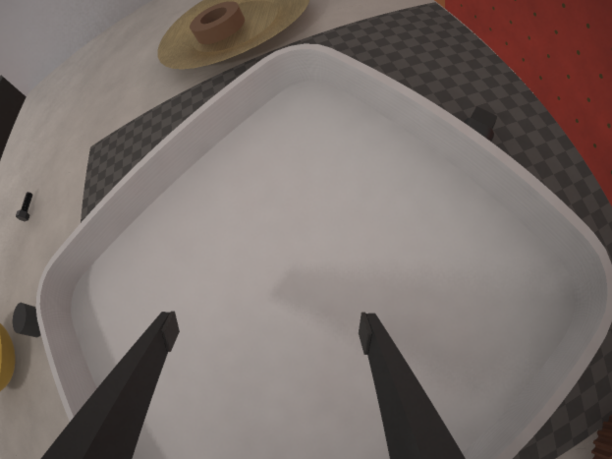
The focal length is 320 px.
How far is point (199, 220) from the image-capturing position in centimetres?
20.1

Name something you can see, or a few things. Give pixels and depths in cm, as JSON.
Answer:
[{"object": "cap", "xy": [26, 320], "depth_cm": 18.8}, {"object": "tray", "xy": [316, 247], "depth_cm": 17.6}, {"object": "bolt", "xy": [26, 206], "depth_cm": 26.7}, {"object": "plate", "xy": [255, 23], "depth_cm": 28.1}]

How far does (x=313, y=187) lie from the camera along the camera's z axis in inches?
7.51

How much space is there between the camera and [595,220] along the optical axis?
0.464 feet

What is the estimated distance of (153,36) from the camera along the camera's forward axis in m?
0.346

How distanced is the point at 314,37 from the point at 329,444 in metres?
0.304

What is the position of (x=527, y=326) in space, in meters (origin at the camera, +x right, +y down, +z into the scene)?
(0.114, 0.049, 0.132)

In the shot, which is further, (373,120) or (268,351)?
(373,120)

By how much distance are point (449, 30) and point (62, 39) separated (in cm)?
64.9

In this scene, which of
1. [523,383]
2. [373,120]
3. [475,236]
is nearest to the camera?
[523,383]

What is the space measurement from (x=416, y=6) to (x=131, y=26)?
44.1cm

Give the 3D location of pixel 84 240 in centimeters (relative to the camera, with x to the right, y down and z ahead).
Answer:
(-16.0, 0.8, 19.4)

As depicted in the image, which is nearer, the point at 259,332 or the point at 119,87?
the point at 259,332

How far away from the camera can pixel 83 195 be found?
0.826 ft

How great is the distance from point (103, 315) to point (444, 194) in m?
0.239

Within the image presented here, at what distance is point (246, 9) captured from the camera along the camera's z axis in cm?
30.1

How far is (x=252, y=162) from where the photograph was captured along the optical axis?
0.209m

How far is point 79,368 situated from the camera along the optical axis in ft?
0.556
